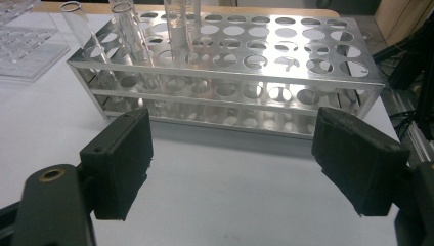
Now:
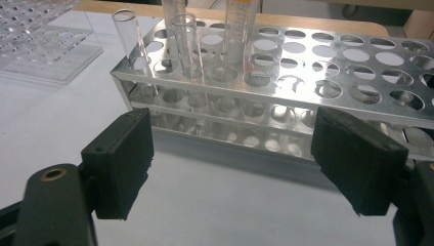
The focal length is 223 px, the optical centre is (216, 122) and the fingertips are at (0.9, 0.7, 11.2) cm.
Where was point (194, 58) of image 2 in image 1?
[139, 42]
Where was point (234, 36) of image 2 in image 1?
[176, 22]
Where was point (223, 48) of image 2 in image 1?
[170, 34]
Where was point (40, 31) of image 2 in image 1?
[5, 32]
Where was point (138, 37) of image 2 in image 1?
[89, 28]
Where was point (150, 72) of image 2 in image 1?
[105, 59]
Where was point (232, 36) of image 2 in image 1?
[175, 22]
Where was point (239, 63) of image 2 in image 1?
[183, 45]
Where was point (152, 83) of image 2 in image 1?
[109, 70]
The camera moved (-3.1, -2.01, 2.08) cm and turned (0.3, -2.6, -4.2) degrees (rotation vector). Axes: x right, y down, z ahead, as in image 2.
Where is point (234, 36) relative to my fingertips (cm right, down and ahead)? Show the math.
Match in image 1: (176, 22)
Lens distortion: small
With the camera's turn undone = (176, 22) rotated by (-0.3, 2.6, 4.2) degrees = (194, 22)
Shift in x = 194 - 234 = -40 px
Pixels from centre = 194 - 216 = -22 px
Depth = (focal length * move right - pixels from centre * move ahead) / shift = (223 * (-3.1) - (-22) * 2.08) / (-40) = (-691.3 - (-45.76)) / (-40) = -645.54 / (-40) = 16.1 cm
Right of the camera = (x - centre x) * depth / focal length = (234 - 216) * 16.1 / 223 = 1.3 cm
Down from the camera = (y - centre y) * depth / focal length = (36 - 122) * 16.1 / 223 = -6.2 cm
Offset = (right, down, depth) - fingertips = (1.3, -6.2, 16.1) - (0.9, 0.7, 11.2) = (0.4, -6.9, 4.9) cm
Would the fingertips close on that exact spot? no
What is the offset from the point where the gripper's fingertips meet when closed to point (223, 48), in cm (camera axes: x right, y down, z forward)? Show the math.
Match in image 1: (170, 34)
Lens distortion: small
With the camera's turn undone = (170, 34) rotated by (-0.3, 2.6, 4.2) degrees = (187, 33)
Shift in x = 187 - 223 = -36 px
Pixels from centre = 187 - 216 = -29 px
Depth = (focal length * move right - pixels from centre * move ahead) / shift = (223 * (-3.1) - (-29) * 2.08) / (-36) = (-691.3 - (-60.32)) / (-36) = -630.98 / (-36) = 17.5 cm
Right of the camera = (x - centre x) * depth / focal length = (223 - 216) * 17.5 / 223 = 0.5 cm
Down from the camera = (y - centre y) * depth / focal length = (48 - 122) * 17.5 / 223 = -5.8 cm
Offset = (right, down, depth) - fingertips = (0.5, -5.8, 17.5) - (0.9, 0.7, 11.2) = (-0.4, -6.5, 6.3) cm
Would the fingertips close on that exact spot? no
